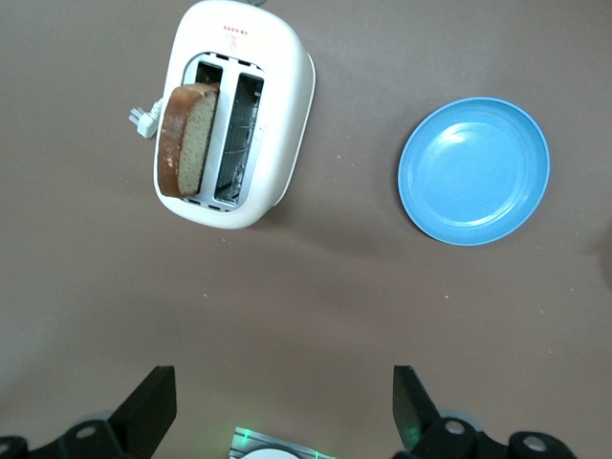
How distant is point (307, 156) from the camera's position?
0.53 meters

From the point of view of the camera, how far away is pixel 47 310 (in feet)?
2.07

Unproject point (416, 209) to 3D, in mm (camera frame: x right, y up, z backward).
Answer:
(151, 33, -520)

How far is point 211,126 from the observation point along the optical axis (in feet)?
1.23

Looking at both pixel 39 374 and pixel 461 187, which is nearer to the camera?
pixel 461 187

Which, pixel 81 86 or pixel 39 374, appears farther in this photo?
pixel 39 374

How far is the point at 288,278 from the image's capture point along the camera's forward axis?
22.82 inches

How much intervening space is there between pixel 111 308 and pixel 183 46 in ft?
1.51

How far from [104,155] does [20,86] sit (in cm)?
14.8

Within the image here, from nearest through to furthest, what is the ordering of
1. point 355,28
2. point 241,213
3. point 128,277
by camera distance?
1. point 241,213
2. point 355,28
3. point 128,277

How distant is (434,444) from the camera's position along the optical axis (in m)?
0.10

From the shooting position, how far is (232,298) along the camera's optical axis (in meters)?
0.60

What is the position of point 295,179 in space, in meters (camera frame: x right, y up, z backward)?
(-0.019, 0.079, -0.537)

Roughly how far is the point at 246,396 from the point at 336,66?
551 millimetres

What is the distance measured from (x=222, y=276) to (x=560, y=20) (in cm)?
57.6

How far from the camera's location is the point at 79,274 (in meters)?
0.61

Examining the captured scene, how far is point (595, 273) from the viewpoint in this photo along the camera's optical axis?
21.29 inches
